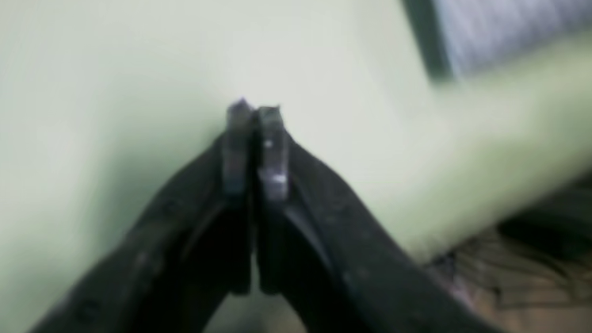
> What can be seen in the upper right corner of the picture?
There is a blurry grey item with a straight, dark edge, but its exact identity is unclear.
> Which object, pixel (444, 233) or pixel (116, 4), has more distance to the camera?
pixel (444, 233)
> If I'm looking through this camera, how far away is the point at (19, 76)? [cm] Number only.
16.5
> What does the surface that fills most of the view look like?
It is a smooth, pale surface with a slight green tint.
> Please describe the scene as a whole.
The photo is very blurry and shows a dark gripper reaching in from the bottom over a pale, slightly greenish surface. A grey item with a dark edge lies at the upper right. Dark, indistinct clutter is visible beyond the surface at the lower right.
